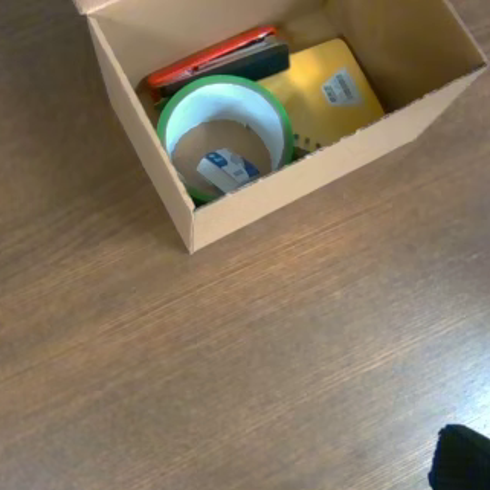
(1) If sunlight bounced off a mirror at the yellow notepad and landed on the tape roll, which way in the frame would the reflected light travel, left or right?
(A) right (B) left
Solution: B
(2) Seen from the wrist camera, should the robot steer its gripper right or left to retreat from the yellow notepad?
(A) left (B) right
Solution: A
